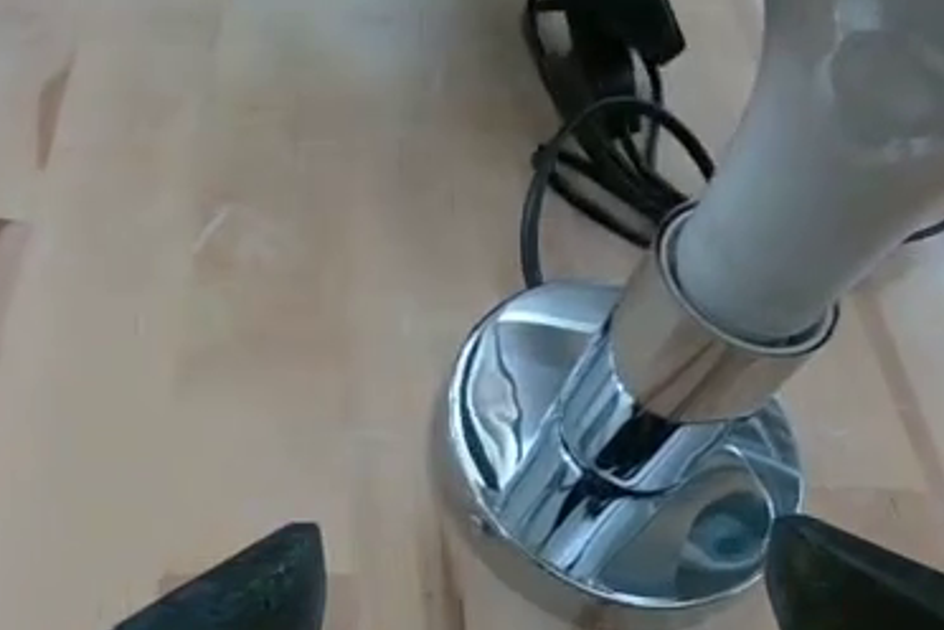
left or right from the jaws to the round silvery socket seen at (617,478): right
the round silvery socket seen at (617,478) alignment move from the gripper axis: right by 2.3 cm, down by 2.3 cm
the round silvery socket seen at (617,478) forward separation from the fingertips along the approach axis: 8.2 cm
